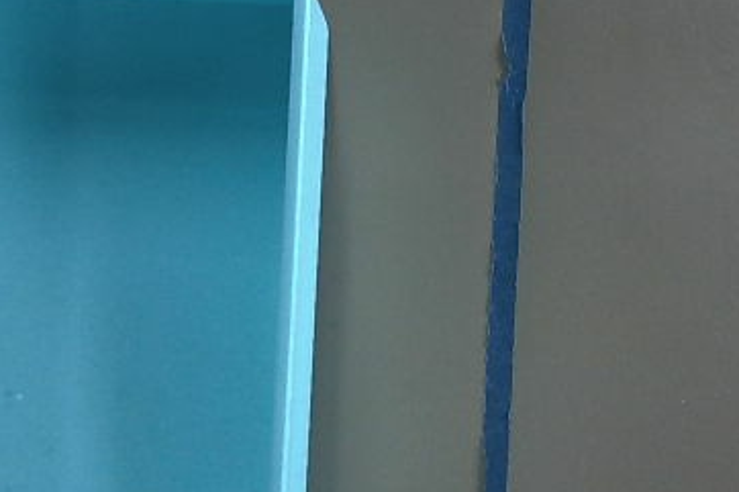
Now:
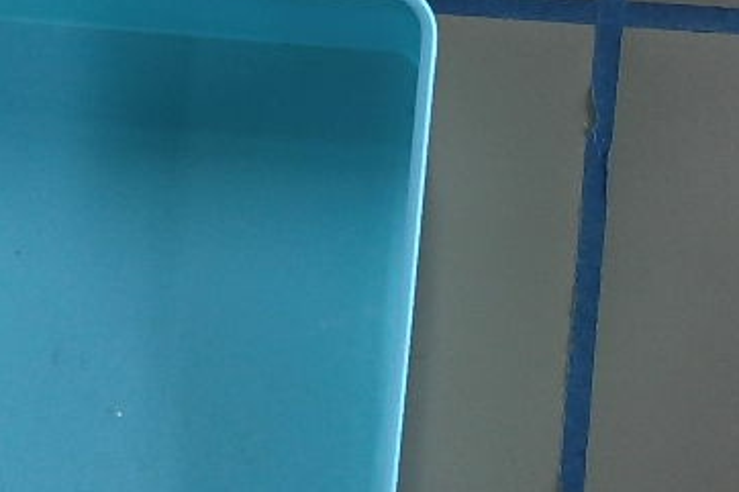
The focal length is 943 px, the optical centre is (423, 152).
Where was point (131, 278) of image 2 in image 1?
[26, 254]
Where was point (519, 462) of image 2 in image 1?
[441, 429]
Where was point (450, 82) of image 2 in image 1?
[354, 35]
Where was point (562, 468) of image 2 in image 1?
[485, 433]
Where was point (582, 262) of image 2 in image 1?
[499, 219]
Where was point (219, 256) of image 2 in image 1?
[118, 227]
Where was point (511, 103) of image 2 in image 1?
[419, 55]
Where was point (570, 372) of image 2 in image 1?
[490, 334]
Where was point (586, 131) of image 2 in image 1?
[499, 82]
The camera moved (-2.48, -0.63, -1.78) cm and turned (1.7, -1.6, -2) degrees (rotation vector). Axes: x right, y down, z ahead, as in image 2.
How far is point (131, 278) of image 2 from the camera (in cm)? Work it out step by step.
Match in image 1: (26, 254)
Lens distortion: small
Without the rotation = (26, 254) rotated by (-1.7, 1.6, 2) degrees = (52, 268)
Disparity in x = 52 − 131 = -79 px
Pixels from centre = 52 − 423 = -371 px
Depth = (focal length × move right − pixels from centre × move ahead) ÷ disparity = (943 × (-2.48) − (-371) × (-1.78)) ÷ (-79) = (-2338.64 − 660.38) ÷ (-79) = -2999.02 ÷ (-79) = 38.0 cm
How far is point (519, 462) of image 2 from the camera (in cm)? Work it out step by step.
Match in image 1: (441, 429)
Lens distortion: small
Without the rotation = (441, 429) rotated by (-1.7, 1.6, 2) degrees = (457, 461)
Disparity in x = 457 − 519 = -62 px
Pixels from centre = 457 − 423 = 34 px
Depth = (focal length × move right − pixels from centre × move ahead) ÷ disparity = (943 × (-2.48) − 34 × (-1.78)) ÷ (-62) = (-2338.64 − (-60.52)) ÷ (-62) = -2278.12 ÷ (-62) = 36.7 cm
